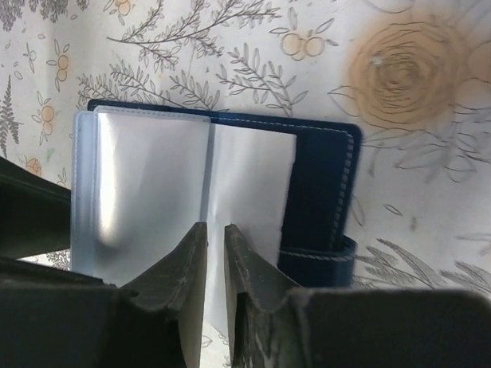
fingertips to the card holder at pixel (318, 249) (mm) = 43
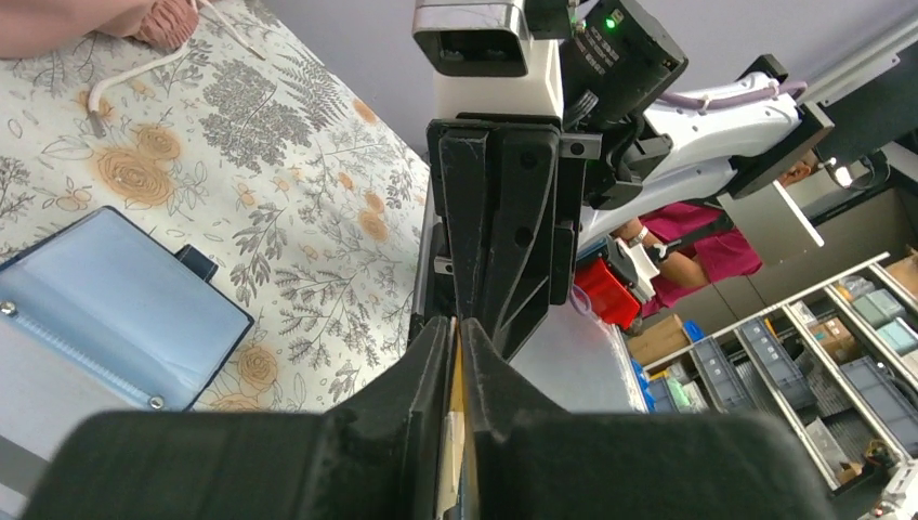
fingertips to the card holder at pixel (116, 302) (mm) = 182
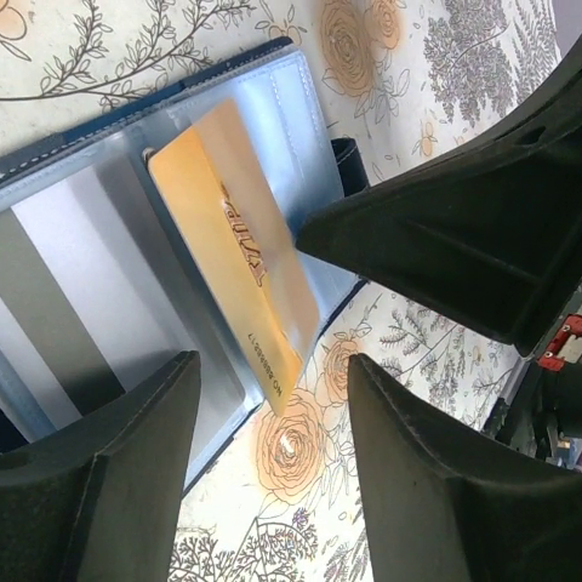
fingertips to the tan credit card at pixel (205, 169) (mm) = 57
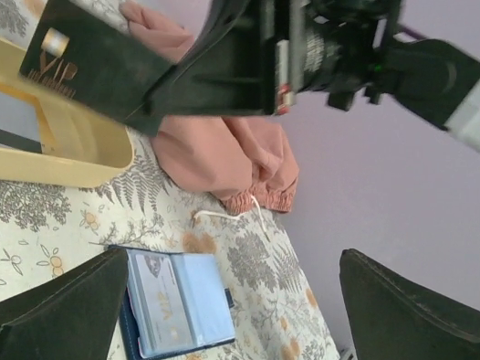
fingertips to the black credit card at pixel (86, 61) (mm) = 150
